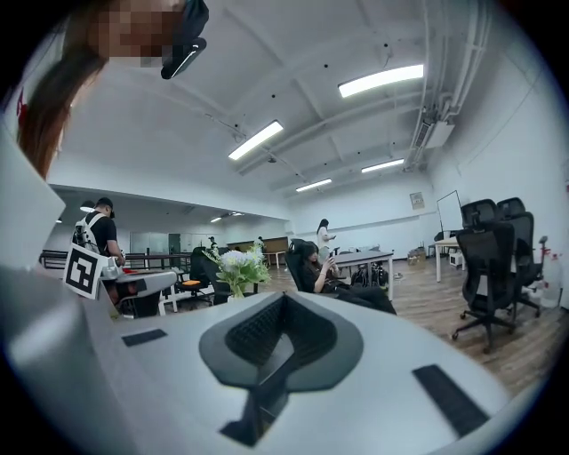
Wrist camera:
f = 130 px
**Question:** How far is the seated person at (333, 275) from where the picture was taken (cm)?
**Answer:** Approx. 142.6 centimeters.

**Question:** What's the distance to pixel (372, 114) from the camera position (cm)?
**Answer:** Approx. 189.0 centimeters.

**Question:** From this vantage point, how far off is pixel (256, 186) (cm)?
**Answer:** Approx. 457.1 centimeters.

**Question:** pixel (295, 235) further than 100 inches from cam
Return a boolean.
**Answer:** True

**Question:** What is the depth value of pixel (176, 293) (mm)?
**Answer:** Approx. 2267 millimeters.

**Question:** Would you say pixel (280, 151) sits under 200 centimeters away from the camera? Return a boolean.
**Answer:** False

